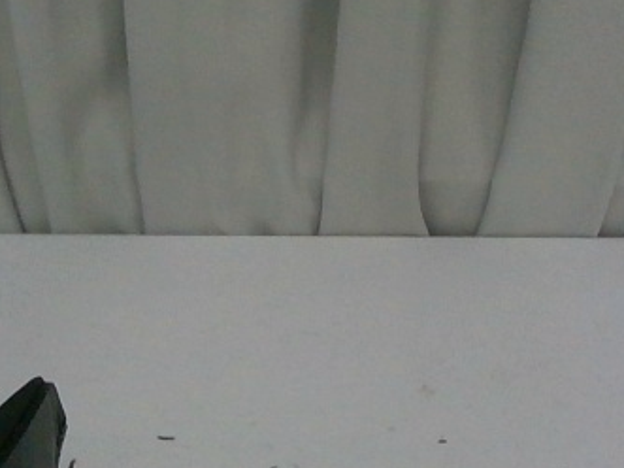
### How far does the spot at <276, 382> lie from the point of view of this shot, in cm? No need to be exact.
48 cm

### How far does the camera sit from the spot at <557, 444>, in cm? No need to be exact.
44 cm

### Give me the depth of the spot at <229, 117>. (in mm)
547 mm

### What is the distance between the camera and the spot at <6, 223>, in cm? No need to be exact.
61 cm

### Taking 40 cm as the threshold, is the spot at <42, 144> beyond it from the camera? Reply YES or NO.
YES

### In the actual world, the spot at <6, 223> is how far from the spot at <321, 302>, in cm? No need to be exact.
27 cm

